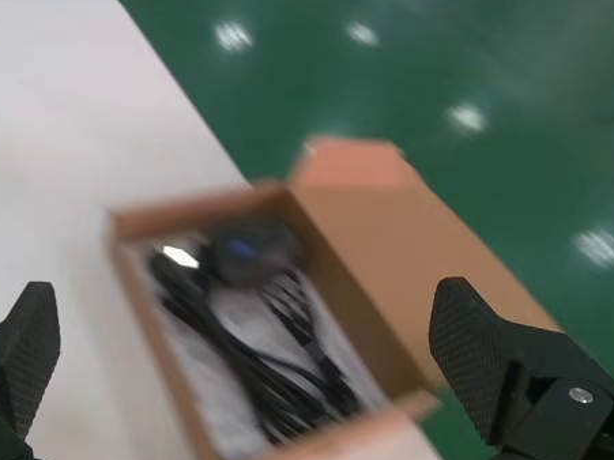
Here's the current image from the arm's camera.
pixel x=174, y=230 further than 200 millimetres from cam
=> Yes.
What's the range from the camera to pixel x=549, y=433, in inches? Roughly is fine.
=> 4 inches.
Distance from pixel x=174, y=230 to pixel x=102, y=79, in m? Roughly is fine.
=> 0.29 metres.
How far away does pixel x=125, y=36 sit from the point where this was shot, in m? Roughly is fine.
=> 0.80 metres.
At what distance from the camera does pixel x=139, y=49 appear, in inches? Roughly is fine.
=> 31 inches.
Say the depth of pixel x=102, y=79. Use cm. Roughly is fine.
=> 71 centimetres.
